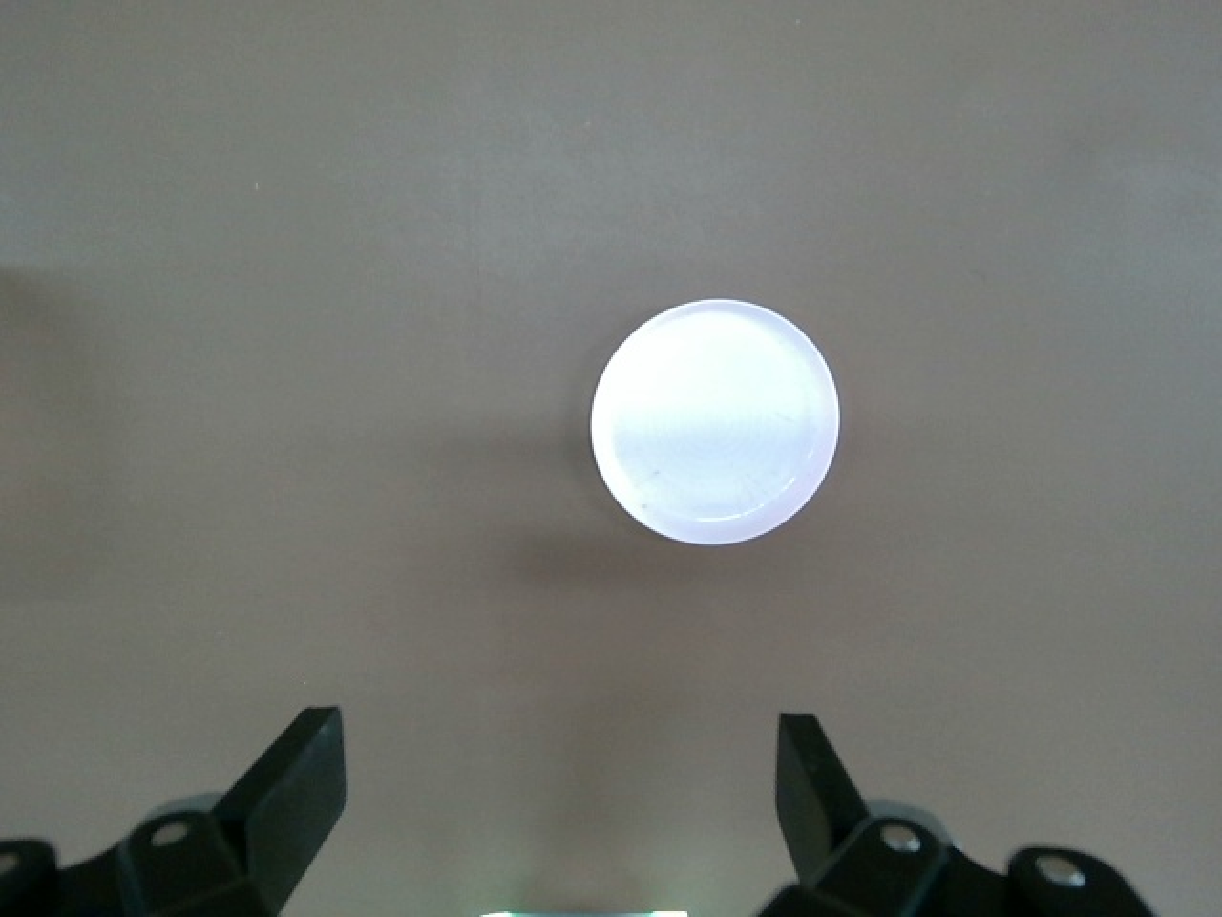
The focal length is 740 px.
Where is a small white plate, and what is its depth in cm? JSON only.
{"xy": [715, 419], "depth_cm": 56.7}
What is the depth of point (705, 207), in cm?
53.5
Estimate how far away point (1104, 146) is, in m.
0.530
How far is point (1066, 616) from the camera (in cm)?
61.0
